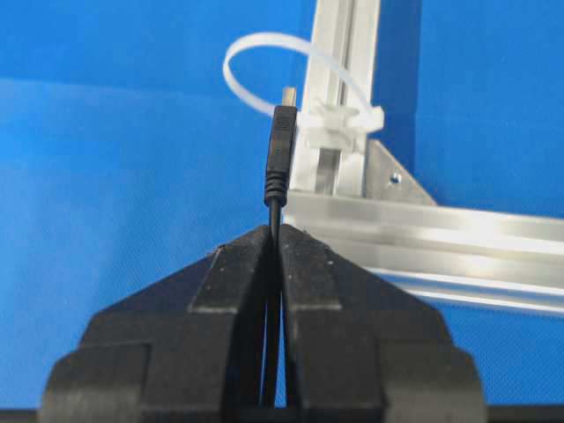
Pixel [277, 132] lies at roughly 17 cm from the camera.
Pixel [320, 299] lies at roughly 9 cm from the camera.
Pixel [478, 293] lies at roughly 21 cm from the camera.
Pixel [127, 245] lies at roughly 25 cm from the camera.
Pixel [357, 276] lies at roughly 10 cm from the camera.
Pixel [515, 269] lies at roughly 21 cm from the camera.
